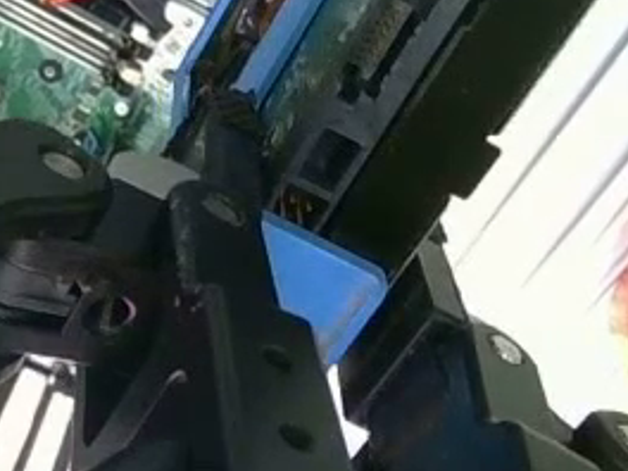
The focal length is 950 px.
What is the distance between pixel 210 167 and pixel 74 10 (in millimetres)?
326

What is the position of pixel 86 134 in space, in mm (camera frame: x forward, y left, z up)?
(465, 113, 50)

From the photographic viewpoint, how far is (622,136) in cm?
49.5

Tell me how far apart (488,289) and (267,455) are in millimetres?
467

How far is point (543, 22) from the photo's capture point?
0.376 feet

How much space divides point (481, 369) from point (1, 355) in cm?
5.8

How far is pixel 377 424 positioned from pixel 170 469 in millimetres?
57

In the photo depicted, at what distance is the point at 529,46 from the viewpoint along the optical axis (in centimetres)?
11.6

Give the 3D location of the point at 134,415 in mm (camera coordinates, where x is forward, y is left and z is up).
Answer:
(105, 20, -20)

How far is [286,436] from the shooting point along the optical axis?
0.272ft

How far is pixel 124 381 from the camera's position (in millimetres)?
110

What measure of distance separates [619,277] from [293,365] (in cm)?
47.4

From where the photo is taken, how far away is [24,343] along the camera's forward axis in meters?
0.108

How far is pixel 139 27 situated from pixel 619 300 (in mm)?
295

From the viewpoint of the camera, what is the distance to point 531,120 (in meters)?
0.489

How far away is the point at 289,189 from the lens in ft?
0.428

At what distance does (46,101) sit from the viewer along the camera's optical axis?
18.11 inches

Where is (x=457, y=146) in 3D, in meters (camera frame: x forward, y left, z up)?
(0.124, -0.018, 0.011)
